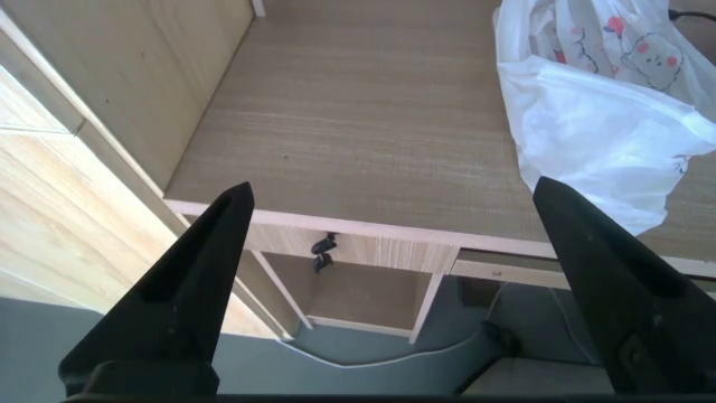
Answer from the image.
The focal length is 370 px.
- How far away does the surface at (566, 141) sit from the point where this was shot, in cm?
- 31.8 centimetres
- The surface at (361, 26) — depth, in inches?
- 20.7 inches
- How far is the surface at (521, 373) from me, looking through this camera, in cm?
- 90.8 centimetres
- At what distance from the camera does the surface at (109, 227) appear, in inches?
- 16.8 inches
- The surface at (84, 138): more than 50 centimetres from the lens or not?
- no
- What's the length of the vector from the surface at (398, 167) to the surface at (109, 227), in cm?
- 34.6 centimetres
